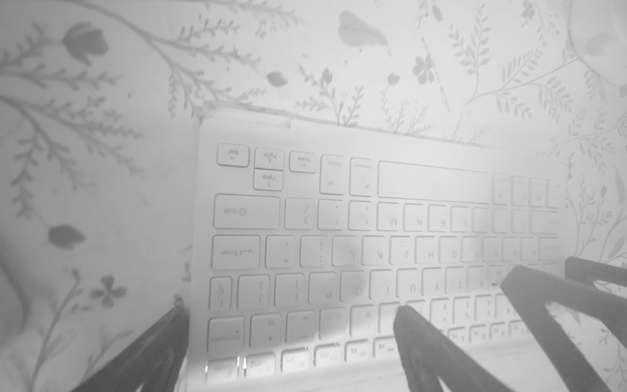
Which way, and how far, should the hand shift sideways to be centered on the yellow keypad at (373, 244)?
right 3.5 cm

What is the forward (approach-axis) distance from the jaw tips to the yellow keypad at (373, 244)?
about 2.2 cm

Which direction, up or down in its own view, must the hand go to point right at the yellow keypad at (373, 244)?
up

